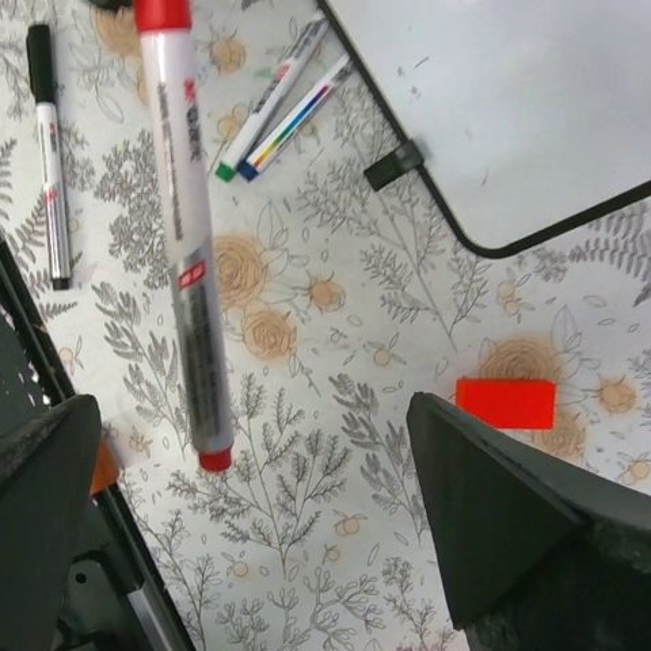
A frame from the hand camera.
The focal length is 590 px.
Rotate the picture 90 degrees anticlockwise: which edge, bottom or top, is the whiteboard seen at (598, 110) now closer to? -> top
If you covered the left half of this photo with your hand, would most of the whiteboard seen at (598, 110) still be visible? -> yes
